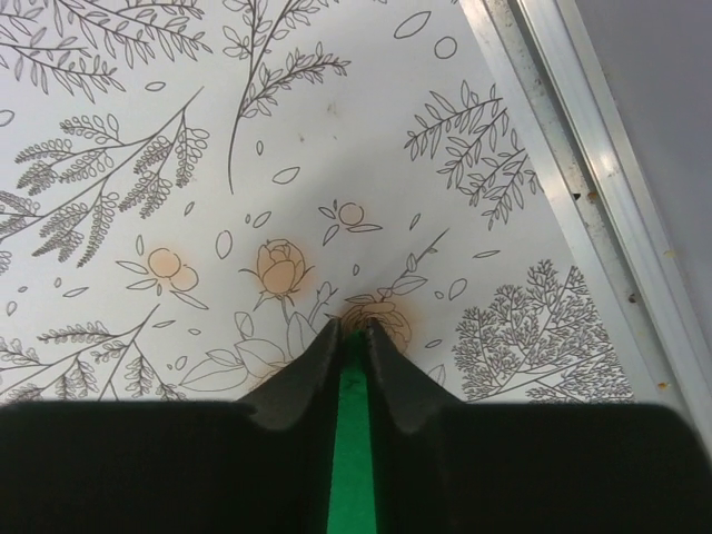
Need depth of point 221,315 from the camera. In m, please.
0.151
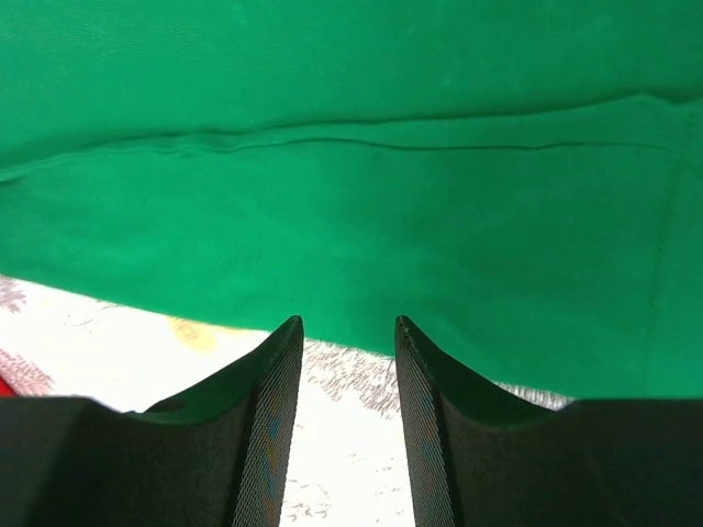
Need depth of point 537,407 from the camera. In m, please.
0.073
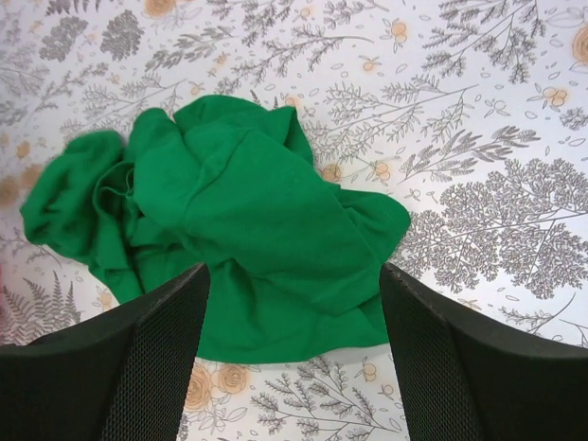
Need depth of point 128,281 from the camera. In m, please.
0.352
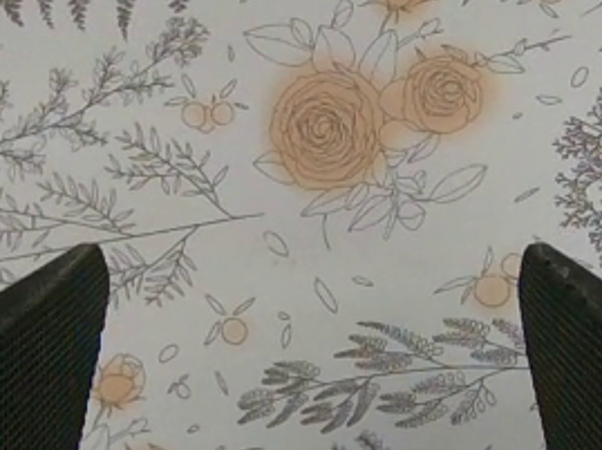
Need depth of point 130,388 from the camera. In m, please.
0.318
